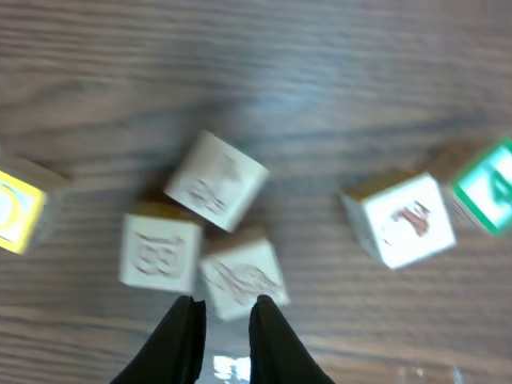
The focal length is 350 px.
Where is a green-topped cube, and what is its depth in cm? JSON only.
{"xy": [497, 186], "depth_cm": 13.6}
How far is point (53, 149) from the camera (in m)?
0.166
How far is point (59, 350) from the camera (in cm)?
18.5
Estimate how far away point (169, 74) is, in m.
0.160
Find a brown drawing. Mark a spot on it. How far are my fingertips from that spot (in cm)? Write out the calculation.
Where the fingertips would meet: pixel (212, 315), depth: about 9.5 cm
Brown drawing: pixel (158, 255), depth: about 14.3 cm
Forward = object depth - fingertip depth = 14.3 - 9.5 = 4.8 cm
Right of the fingertips: about -2.3 cm
Down from the fingertips: about -0.8 cm
Distance = sqrt(forward^2 + right^2 + down^2) = sqrt(4.8^2 + (-2.3)^2 + (-0.8)^2) = 5.4 cm
